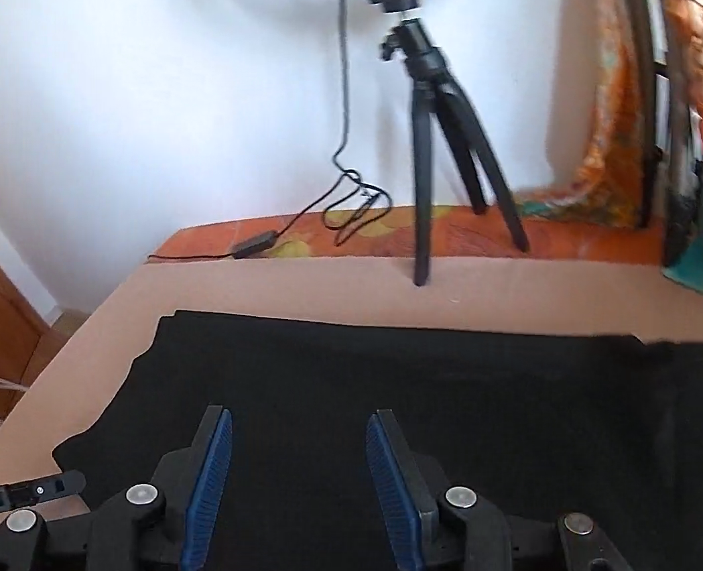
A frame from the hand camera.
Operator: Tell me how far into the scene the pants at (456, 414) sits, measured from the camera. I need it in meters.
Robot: 0.232 m
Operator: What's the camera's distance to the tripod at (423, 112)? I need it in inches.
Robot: 11.2 in
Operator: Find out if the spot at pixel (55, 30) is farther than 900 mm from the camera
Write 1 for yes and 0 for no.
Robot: 0
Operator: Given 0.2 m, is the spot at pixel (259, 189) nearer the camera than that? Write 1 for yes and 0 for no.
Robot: 0
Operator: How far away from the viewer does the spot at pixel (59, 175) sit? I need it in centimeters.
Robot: 72.1 cm
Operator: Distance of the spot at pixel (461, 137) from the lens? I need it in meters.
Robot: 0.315 m
